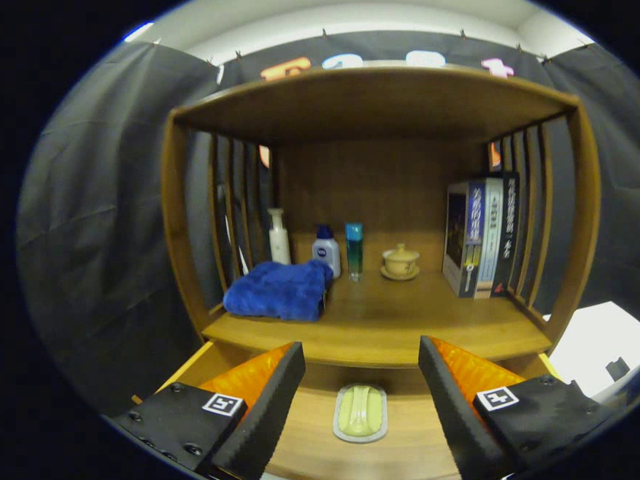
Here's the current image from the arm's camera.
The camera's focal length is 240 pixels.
- I want to know how far the soap dish near (360, 413) is from the bottles near (326, 250). Tell me briefly.
- Straight line: 40.4 cm.
- How far into the scene is the bottles near (326, 250), counting from the camera? Tell me briefly.
- 56.0 cm or so.
- Depth estimate for the blue towel near (279, 291), please. Tell me briefly.
- Its depth is about 38.0 cm.
- How far does the camera sit from the books near (478, 240)? Tell me briefly.
- That's 35.3 cm.
- From the blue towel near (279, 291), how far is the lidded cup near (401, 262)? Tell me briefly.
- 27.6 cm or so.
- The soap dish near (360, 413) — depth? Tell me briefly.
- It's about 23.3 cm away.
- Which is more close to camera, the surface at (279, 337) or the surface at (218, 253)? Tell me briefly.
- The surface at (279, 337) is closer.
